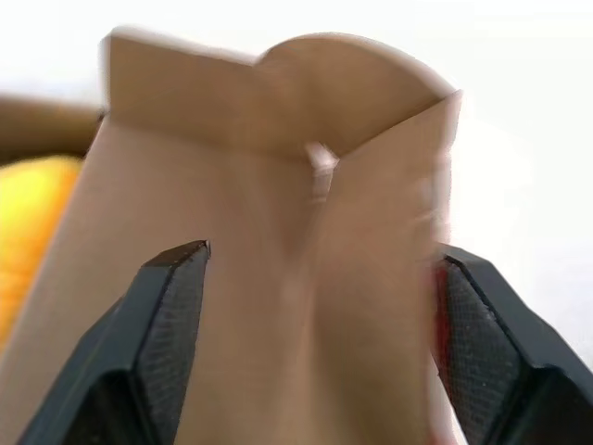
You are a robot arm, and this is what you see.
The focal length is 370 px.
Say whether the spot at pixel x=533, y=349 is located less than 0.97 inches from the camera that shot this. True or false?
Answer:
false
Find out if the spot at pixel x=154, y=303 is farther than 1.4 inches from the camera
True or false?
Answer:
true
